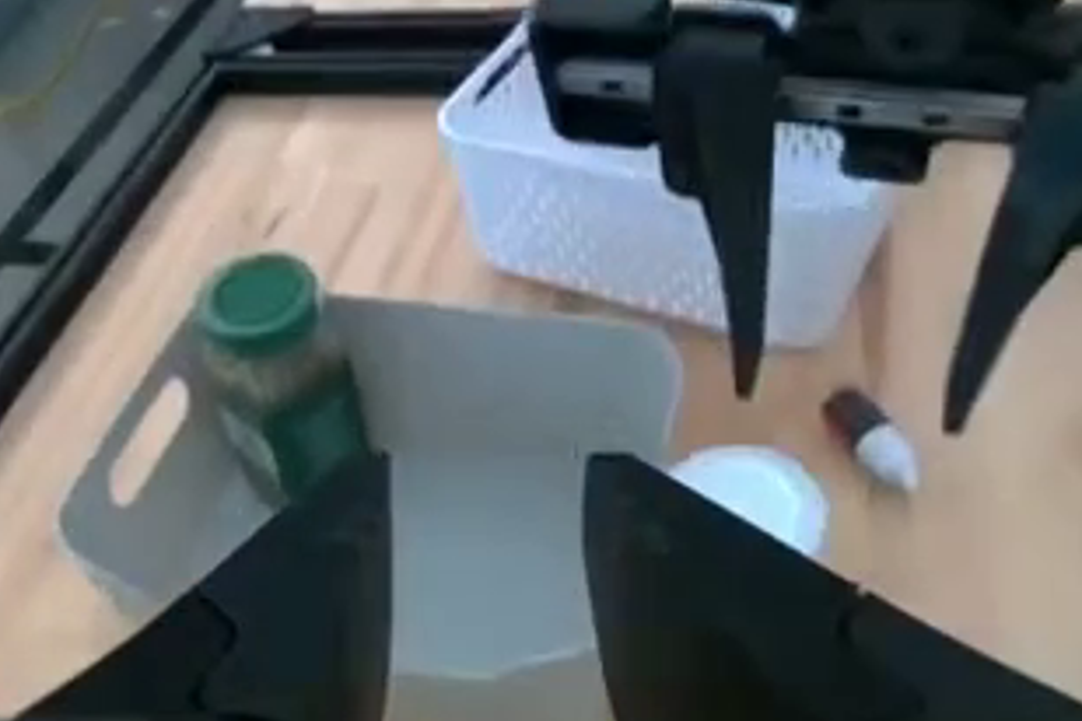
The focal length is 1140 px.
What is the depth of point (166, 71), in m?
2.587
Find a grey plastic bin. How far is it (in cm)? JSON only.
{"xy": [502, 393], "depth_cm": 44.5}
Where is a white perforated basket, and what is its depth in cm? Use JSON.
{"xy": [579, 222], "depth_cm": 50.3}
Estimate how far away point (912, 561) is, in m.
0.407
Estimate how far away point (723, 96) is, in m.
0.269
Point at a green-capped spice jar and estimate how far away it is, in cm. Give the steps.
Location: (285, 390)
Edges: (214, 397), (343, 353)
Apparent span = sqrt((343 - 214)^2 + (397 - 353)^2) = 136 px
True span: about 5.2 cm
Distance = focal length * true span / apparent span = 1140 * 5.2 / 136 = 43.6 cm
